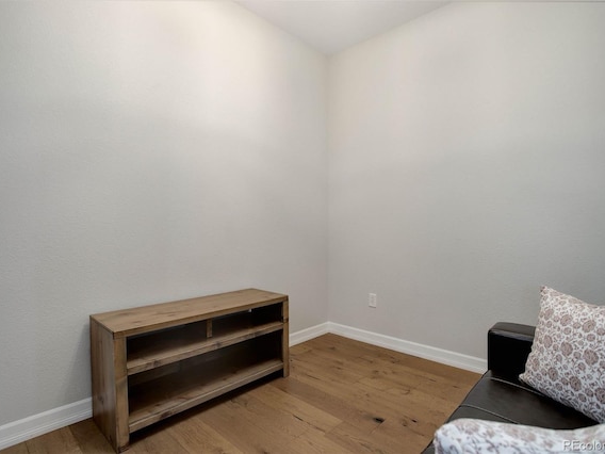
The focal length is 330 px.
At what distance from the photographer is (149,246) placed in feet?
6.46

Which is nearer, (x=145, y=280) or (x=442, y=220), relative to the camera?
(x=145, y=280)

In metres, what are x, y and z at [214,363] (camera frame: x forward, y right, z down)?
(2.16, -0.58, 0.90)

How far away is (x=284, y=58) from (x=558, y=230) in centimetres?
237

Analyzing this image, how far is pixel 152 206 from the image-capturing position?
6.51 feet

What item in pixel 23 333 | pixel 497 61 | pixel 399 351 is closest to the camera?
pixel 23 333

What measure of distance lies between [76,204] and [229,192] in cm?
98

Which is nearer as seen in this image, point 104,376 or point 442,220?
point 104,376

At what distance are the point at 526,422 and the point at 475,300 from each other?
1.37m

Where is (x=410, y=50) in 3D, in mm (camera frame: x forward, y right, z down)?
(2700, 865, -1418)

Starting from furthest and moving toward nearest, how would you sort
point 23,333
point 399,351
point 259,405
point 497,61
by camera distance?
point 399,351, point 497,61, point 259,405, point 23,333

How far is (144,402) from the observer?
1657 mm

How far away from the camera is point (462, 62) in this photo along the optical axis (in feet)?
8.00

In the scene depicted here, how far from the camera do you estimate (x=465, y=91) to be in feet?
7.94

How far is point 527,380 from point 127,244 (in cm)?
203

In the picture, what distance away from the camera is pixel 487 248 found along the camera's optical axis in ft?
7.65

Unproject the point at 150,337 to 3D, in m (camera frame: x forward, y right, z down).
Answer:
(1.89, -0.88, 0.64)

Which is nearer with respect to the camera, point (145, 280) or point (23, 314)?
point (23, 314)

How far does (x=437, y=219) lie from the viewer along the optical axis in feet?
8.39

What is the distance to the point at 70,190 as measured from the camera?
1.68 m

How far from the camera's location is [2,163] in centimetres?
148

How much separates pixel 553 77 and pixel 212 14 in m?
2.24

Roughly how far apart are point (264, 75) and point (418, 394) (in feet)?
8.28
